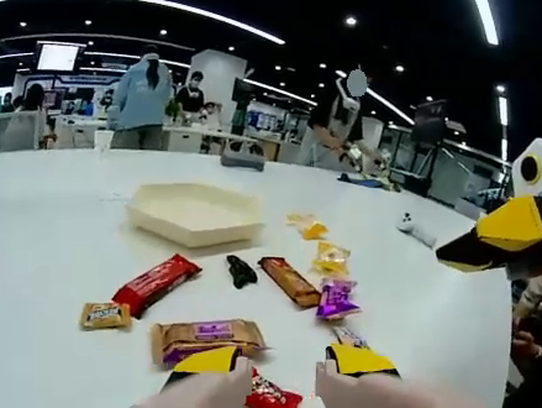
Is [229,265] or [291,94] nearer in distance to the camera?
[229,265]

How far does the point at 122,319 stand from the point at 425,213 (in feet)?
3.781

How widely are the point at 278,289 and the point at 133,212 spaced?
207mm

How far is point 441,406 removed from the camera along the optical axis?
0.135 feet

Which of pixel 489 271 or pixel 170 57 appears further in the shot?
pixel 170 57

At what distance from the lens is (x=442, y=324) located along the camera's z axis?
9.61 inches

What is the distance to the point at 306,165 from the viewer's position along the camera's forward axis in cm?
171.6

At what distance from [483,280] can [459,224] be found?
29.65 inches

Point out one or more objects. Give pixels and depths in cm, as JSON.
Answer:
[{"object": "small red packet", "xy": [272, 399], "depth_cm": 12.5}, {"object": "purple packet", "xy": [338, 301], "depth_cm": 23.4}, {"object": "purple label", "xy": [209, 333], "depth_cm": 16.5}, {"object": "orange-brown bar", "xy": [288, 280], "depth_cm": 26.9}, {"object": "small orange packet", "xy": [105, 317], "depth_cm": 15.6}, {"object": "red bar", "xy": [156, 284], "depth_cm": 20.7}]

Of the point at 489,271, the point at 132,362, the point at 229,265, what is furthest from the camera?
the point at 489,271

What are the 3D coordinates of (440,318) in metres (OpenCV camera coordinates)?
(0.214, 0.141, 0.256)

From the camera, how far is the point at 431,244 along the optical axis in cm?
54.4

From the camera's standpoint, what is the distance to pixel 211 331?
16.6 cm

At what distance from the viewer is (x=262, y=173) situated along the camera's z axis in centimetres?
93.6

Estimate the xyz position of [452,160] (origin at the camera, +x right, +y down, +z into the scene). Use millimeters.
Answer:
(3991, -1061, 4716)

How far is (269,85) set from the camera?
18.276 ft

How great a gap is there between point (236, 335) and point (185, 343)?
3.7 cm

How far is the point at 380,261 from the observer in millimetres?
400
